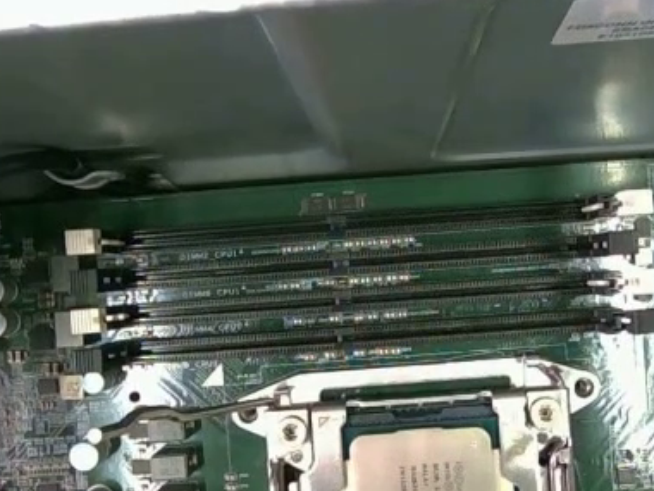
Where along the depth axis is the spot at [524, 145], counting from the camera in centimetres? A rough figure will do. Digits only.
17
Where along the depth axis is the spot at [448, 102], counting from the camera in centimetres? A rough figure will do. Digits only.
12
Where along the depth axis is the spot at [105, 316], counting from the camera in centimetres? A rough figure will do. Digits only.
18
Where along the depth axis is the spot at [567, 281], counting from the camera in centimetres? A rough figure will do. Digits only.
18
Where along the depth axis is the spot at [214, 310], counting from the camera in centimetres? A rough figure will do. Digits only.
19
